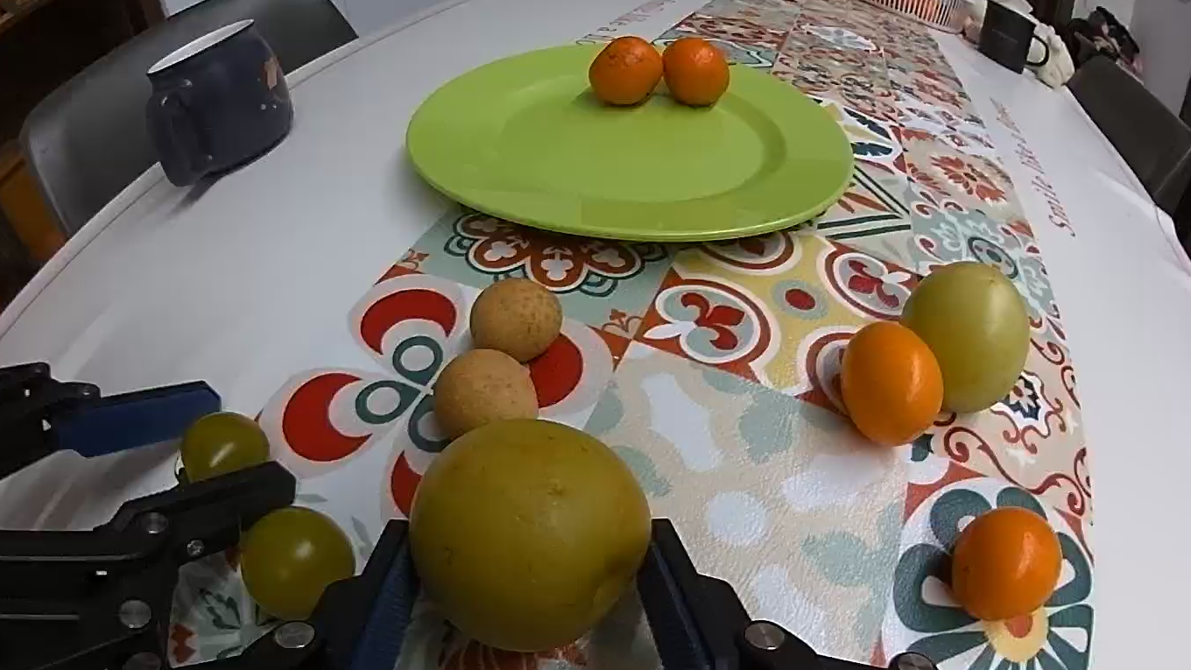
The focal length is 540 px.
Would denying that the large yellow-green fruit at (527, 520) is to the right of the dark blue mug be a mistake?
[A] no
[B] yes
[B] yes

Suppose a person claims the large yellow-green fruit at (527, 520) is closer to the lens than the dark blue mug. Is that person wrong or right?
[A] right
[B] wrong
[A] right

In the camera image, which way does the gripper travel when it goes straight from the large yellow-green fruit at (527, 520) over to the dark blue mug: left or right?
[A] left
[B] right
[A] left

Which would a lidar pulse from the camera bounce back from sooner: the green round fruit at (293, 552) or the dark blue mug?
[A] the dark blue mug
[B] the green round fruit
[B] the green round fruit

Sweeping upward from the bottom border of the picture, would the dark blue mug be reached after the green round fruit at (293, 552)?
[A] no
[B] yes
[B] yes

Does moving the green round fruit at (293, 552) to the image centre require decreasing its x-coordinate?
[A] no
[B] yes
[A] no

